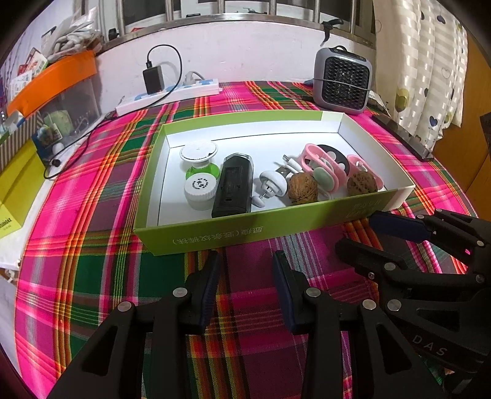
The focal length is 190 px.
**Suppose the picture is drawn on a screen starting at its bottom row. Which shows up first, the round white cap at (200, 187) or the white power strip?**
the round white cap

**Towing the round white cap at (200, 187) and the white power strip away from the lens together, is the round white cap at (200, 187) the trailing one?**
yes

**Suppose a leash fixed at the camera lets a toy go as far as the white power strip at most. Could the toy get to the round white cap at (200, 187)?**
yes

